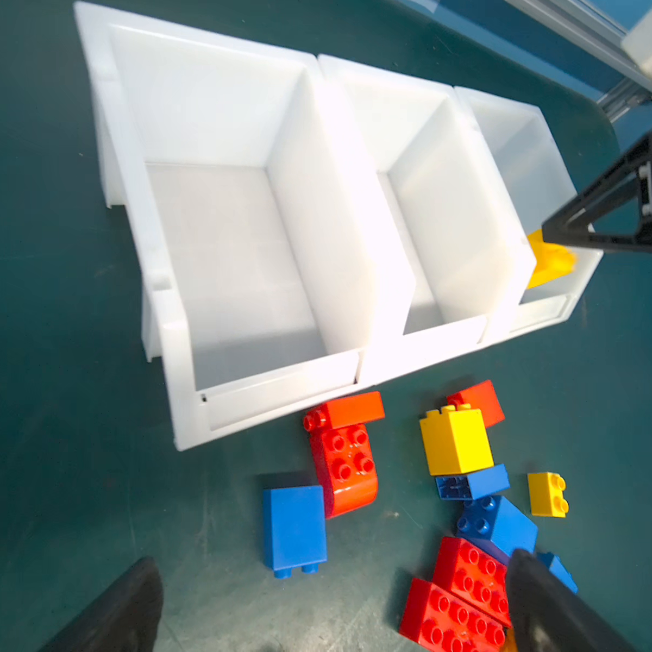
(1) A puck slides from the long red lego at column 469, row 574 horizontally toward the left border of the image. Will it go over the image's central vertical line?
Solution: yes
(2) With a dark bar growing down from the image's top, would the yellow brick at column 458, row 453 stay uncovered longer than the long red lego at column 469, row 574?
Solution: no
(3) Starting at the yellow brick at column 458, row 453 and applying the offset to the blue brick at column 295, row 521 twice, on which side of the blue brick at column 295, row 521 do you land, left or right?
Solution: left
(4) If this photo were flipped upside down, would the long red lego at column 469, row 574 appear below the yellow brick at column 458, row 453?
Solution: no
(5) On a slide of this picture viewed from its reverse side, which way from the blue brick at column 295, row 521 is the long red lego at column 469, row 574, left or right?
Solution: left
